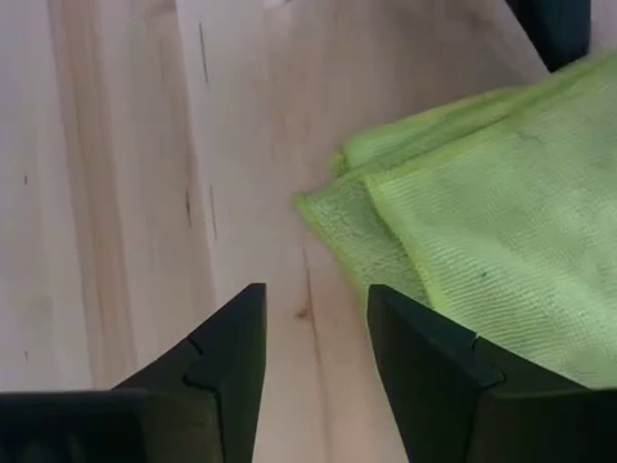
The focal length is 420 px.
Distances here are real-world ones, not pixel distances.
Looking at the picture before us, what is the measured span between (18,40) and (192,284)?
174mm

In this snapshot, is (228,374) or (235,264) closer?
(228,374)

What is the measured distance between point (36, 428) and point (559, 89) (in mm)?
206

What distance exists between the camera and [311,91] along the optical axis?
0.659 ft

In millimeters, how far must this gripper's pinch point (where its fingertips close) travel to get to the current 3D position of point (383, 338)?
19

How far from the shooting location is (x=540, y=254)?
0.179 meters

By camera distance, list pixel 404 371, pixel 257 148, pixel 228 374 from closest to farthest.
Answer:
pixel 228 374 → pixel 404 371 → pixel 257 148

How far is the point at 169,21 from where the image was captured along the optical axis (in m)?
0.215

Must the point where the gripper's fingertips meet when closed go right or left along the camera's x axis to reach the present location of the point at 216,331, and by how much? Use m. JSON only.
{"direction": "left", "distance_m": 0.022}

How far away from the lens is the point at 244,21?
21.0 cm

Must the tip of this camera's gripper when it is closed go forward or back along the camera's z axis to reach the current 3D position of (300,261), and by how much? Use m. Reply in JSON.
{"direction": "forward", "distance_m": 0.083}

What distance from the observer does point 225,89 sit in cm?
20.7

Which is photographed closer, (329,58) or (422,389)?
(422,389)

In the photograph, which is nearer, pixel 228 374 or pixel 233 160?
pixel 228 374

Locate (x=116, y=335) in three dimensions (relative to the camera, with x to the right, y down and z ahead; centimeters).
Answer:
(-9.4, 5.0, 20.0)

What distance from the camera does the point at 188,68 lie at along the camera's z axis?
211 mm

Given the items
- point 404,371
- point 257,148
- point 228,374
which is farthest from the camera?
point 257,148

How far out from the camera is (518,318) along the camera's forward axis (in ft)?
0.577

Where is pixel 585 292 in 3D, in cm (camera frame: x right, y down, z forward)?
(11.0, 2.4, 17.1)

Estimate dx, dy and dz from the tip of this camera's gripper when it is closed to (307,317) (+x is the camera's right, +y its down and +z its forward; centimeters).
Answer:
(-0.6, 2.0, 7.9)

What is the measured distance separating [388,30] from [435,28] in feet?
0.069

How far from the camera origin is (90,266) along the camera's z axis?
20.6 cm

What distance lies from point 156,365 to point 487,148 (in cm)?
16.8

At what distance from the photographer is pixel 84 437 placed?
34 millimetres

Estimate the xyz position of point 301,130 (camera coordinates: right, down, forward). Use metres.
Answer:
(-0.004, -0.048, 0.199)

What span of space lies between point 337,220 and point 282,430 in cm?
9.6

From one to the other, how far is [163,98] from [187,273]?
9.0cm
